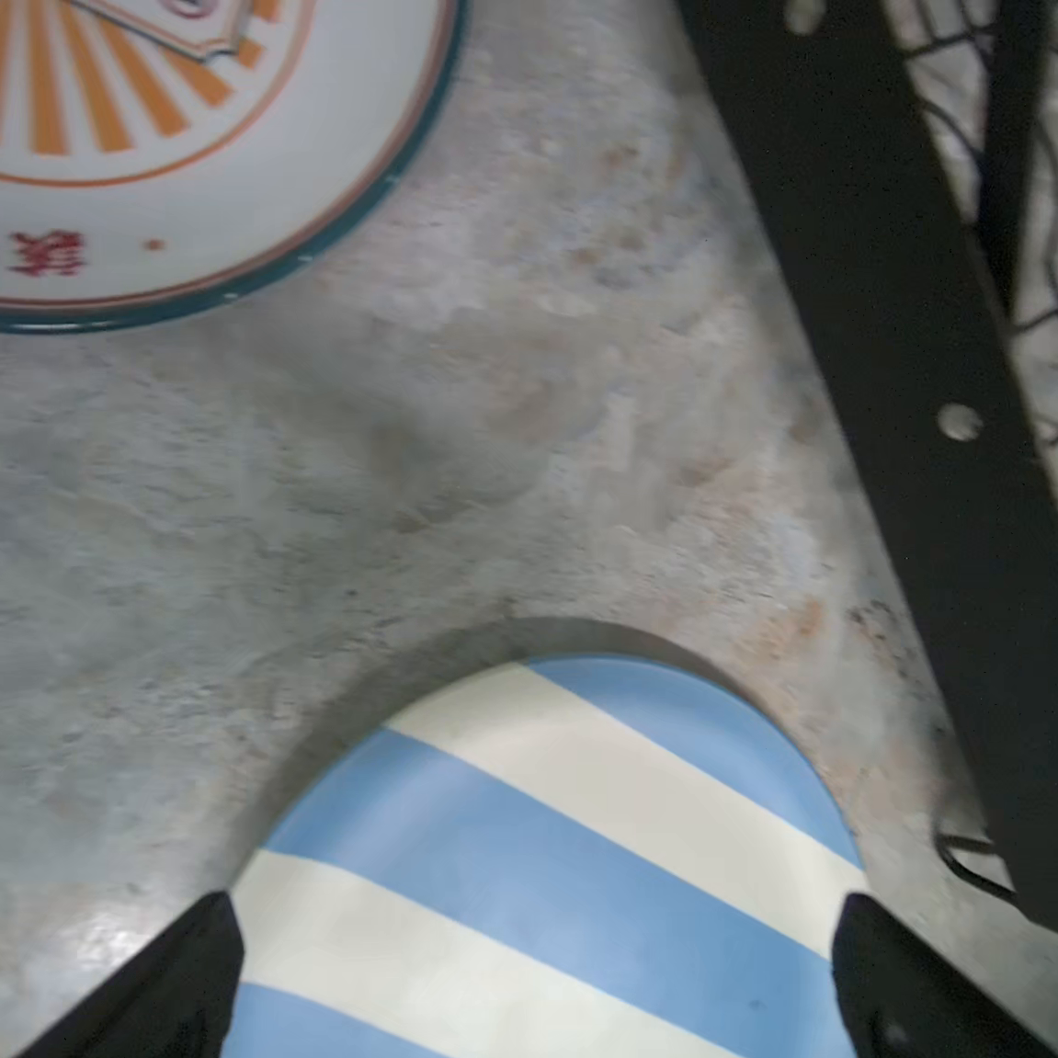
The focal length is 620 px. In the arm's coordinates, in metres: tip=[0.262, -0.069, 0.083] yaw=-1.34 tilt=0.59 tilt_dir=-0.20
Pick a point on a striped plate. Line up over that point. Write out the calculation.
Striped plate: at (539, 909)
Going straight down, the gripper lands at: (456, 794)
Offset right in the picture ≈ 0.024 m
Offset up in the picture ≈ -0.032 m
Picture right, in the arm's axes = (cos(yaw), sin(yaw)) = (cos(-1.34), sin(-1.34)) = (0.229, -0.973)
Picture up, in the arm's axes = (-sin(yaw), cos(yaw)) = (0.973, 0.229)
Move = offset right × picture right + offset up × picture up = 0.024 × (0.229, -0.973) + (-0.032) × (0.973, 0.229) = (-0.026, -0.031) m
Target = tip + move = (0.262, -0.069) + (-0.026, -0.031) = (0.236, -0.100) m
Length of the move = √((-0.026)² + (-0.031)²) = 0.040 m
Lined up already (within 0.02 m)? 0.040 ≥ 0.02, so no
